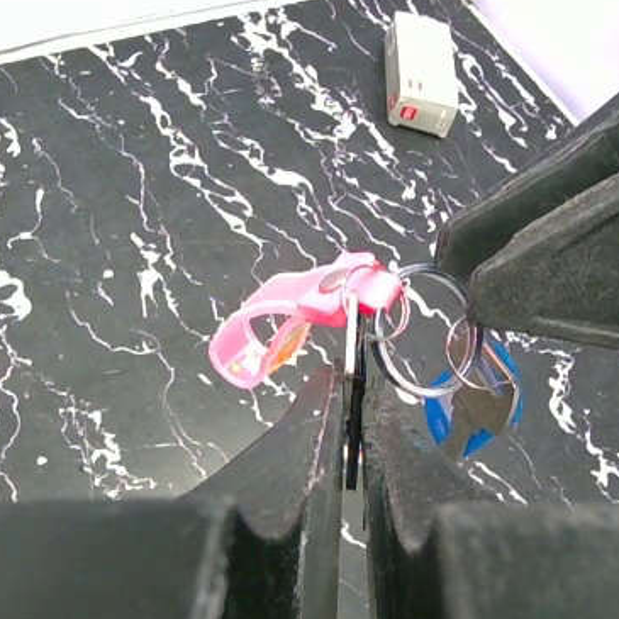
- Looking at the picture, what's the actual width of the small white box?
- 6.2 cm.
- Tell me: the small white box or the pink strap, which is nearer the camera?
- The pink strap.
